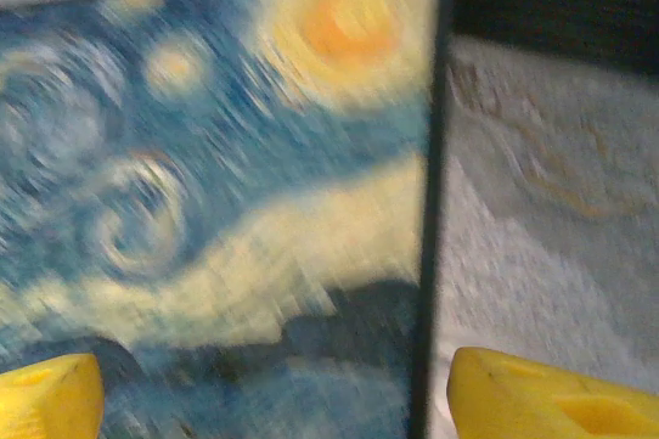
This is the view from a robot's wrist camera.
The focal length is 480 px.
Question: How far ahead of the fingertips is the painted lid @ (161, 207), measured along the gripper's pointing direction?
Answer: Around 4.5cm to go.

